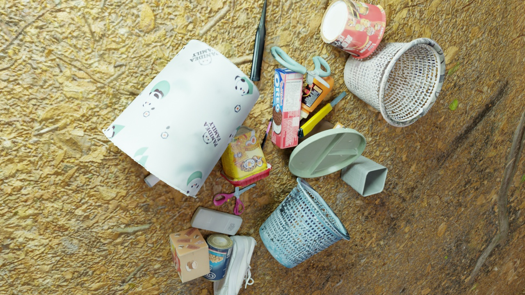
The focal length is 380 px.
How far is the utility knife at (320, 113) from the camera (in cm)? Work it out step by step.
Edges: (298, 135), (346, 93)
Actual span across the view ≈ 17.7 cm
Span in the image = √((346 - 298)² + (135 - 93)²) = 64 px
Depth = focal length × actual span / span in the image = 380 × 17.7 / 64 = 105.1 cm
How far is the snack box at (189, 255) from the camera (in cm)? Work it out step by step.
Edges: (183, 230), (198, 277)
Actual span across the view ≈ 13.0 cm
Span in the image = √((198 - 183)² + (277 - 230)²) = 49 px
Depth = focal length × actual span / span in the image = 380 × 13.0 / 49 = 100.8 cm
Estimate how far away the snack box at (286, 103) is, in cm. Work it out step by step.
Edges: (289, 69), (284, 148)
Actual span across the view ≈ 20.7 cm
Span in the image = √((289 - 284)² + (148 - 69)²) = 79 px
Depth = focal length × actual span / span in the image = 380 × 20.7 / 79 = 99.6 cm
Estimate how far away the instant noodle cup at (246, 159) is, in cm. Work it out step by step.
Edges: (239, 127), (263, 178)
Actual span across the view ≈ 14.0 cm
Span in the image = √((263 - 239)² + (178 - 127)²) = 56 px
Depth = focal length × actual span / span in the image = 380 × 14.0 / 56 = 95.0 cm
